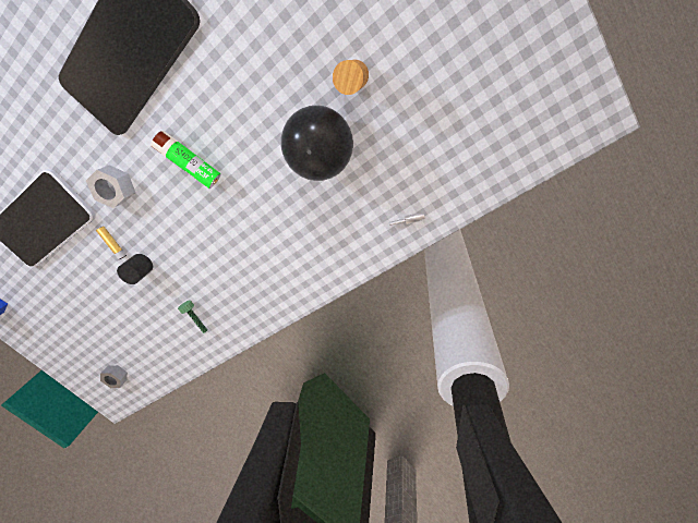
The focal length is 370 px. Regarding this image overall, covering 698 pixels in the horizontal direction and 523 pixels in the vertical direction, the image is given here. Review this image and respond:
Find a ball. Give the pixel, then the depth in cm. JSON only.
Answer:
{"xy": [316, 143], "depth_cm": 31.0}

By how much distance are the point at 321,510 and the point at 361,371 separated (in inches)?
22.57

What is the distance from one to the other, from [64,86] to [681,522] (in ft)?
9.872

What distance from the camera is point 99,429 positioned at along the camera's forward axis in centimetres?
225.0

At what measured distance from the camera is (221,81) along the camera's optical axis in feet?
1.176

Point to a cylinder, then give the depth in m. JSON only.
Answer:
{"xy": [350, 76], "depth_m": 0.296}

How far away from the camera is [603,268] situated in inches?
52.09

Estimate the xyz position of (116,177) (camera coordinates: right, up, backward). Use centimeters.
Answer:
(-25.4, 9.2, -40.4)

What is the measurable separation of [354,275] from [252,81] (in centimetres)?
23.3

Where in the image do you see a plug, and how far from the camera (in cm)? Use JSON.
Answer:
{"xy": [409, 219], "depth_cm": 39.2}

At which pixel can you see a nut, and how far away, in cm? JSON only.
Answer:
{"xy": [106, 191], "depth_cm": 42.5}

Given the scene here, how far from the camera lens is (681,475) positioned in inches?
70.07

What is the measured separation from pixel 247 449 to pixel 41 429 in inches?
42.41

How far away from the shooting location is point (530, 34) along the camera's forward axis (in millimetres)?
308

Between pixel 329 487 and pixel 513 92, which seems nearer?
pixel 513 92

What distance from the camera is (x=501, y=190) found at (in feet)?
1.225

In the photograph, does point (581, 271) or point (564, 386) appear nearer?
point (581, 271)

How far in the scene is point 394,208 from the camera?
398mm

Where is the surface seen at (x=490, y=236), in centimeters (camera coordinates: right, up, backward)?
(50.5, 8.8, -132.2)

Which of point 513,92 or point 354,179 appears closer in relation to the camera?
point 513,92

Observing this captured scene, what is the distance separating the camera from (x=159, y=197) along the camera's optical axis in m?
0.429

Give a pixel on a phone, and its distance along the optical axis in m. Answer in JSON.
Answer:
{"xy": [125, 56], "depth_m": 0.351}

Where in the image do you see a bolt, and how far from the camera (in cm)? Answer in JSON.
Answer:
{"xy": [189, 307], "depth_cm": 48.7}
